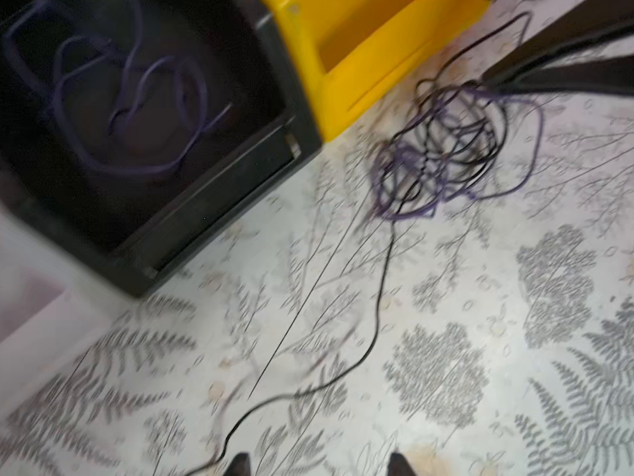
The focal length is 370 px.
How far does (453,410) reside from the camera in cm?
20.9

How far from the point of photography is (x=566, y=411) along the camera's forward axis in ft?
0.70

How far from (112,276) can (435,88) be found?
20.0cm

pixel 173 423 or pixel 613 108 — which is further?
pixel 613 108

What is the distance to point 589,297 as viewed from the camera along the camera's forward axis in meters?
0.22

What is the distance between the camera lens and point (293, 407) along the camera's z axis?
0.20m

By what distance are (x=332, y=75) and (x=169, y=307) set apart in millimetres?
142

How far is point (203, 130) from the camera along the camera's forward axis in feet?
0.70

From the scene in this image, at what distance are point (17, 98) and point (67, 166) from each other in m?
0.04

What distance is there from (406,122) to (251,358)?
0.16 m

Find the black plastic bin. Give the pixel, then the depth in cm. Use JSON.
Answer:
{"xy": [208, 212], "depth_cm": 17.7}

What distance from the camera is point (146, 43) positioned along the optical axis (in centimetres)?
21.7

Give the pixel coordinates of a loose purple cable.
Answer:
[127, 61]

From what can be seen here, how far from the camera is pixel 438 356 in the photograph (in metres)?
0.21

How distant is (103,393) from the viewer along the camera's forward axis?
199 mm

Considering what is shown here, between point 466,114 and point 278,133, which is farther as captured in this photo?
point 466,114

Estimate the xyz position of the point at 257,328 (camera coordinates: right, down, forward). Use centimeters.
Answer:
(-3.4, 4.8, 20.7)

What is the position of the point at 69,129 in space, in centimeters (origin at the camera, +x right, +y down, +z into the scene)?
(-13.6, -5.5, 20.8)
